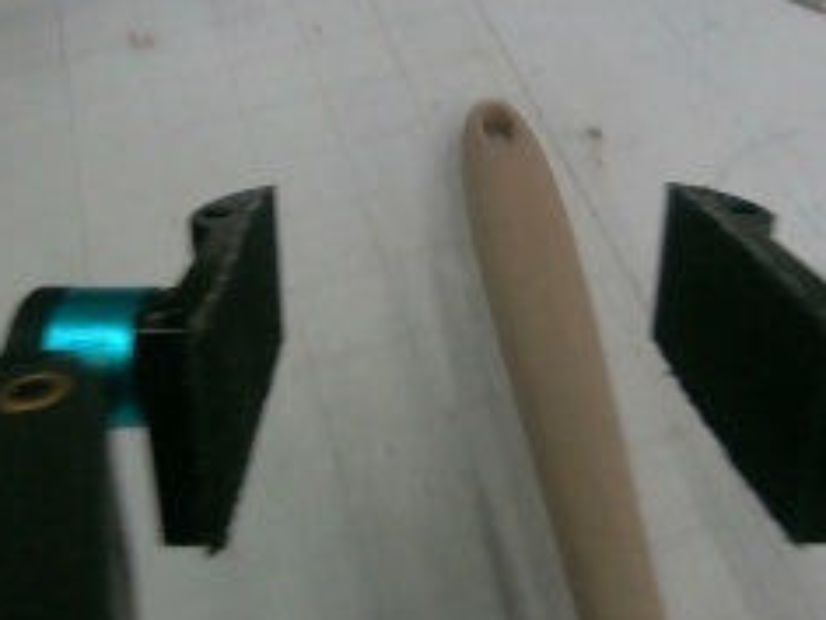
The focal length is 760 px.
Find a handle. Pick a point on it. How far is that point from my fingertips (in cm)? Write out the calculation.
Where the fingertips would meet: pixel (451, 260), depth ≈ 11.2 cm
Handle: pixel (537, 295), depth ≈ 17.0 cm
Ahead = object depth − fingertip depth = 17.0 − 11.2 = 5.8 cm
Right of the fingertips ≈ 2.4 cm
Down from the fingertips ≈ 1.1 cm
Total distance = √(ahead² + right² + down²) = √(5.8² + 2.4² + 1.1²) = 6.4 cm
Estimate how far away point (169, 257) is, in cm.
19.2
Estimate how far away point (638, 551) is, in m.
0.147
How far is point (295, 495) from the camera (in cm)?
15.9
